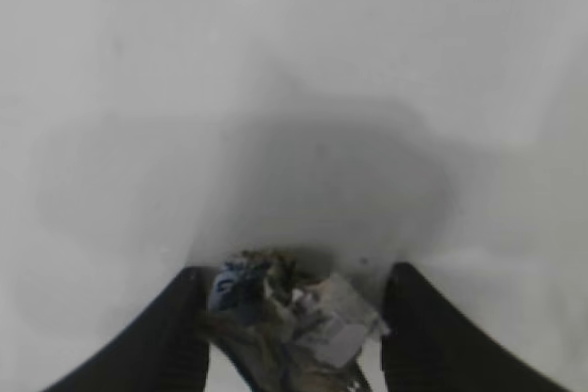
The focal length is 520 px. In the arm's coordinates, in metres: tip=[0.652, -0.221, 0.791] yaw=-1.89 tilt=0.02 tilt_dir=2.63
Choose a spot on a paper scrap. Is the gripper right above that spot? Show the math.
Paper scrap: pixel (290, 335)
Spot straight below the gripper: (292, 281)
Error right in the picture ≈ -0.001 m
Error up in the picture ≈ 0.005 m, after correcting for the viewing angle (in raw pixels, the point is below the landing spot)
Picture right, in the arm's axes = (cos(yaw), sin(yaw)) = (cos(-1.89), sin(-1.89)) = (-0.314, -0.949)
Picture up, in the arm's axes = (-sin(yaw), cos(yaw)) = (0.949, -0.314)
Move = error right × picture right + error up × picture up = -0.001 × (-0.314, -0.949) + 0.005 × (0.949, -0.314) = (0.005, -0.001) m
New position = tip + move = (0.652, -0.221) + (0.005, -0.001) = (0.657, -0.222) m
Distance to move = √(0.005² + (-0.001)²) = 0.005 m
Lined up (within 0.02 m)? 0.005 < 0.02, so yes
